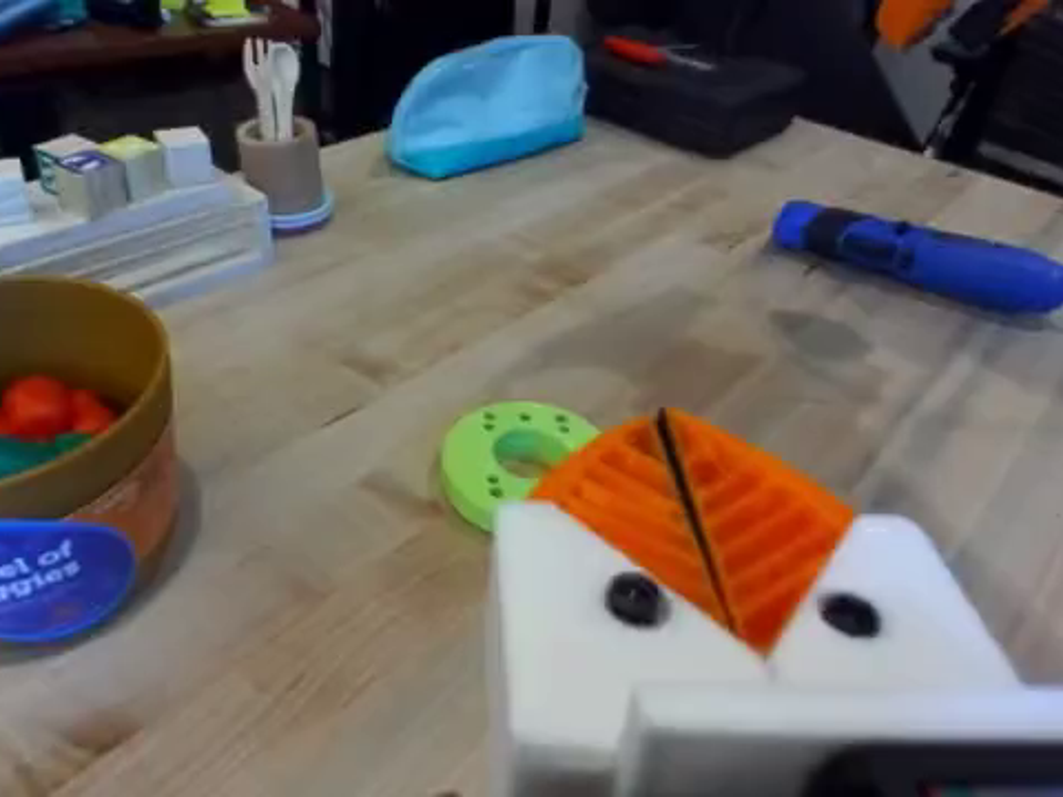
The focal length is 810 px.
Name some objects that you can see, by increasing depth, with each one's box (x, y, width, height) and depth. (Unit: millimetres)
1. red toy vegetable: [0, 374, 73, 64]; 334 mm
2. red toy vegetable: [71, 390, 46, 44]; 350 mm
3. green ring: [441, 401, 157, 130]; 387 mm
4. white box: [55, 151, 73, 68]; 488 mm
5. white box: [33, 135, 64, 60]; 502 mm
6. white box: [102, 135, 66, 66]; 517 mm
7. white box: [155, 126, 60, 62]; 534 mm
8. brown cup: [237, 117, 89, 98]; 589 mm
9. white plastic fork: [244, 38, 33, 104]; 605 mm
10. light blue pouch: [388, 35, 199, 144]; 735 mm
11. black tool case: [587, 44, 217, 113]; 761 mm

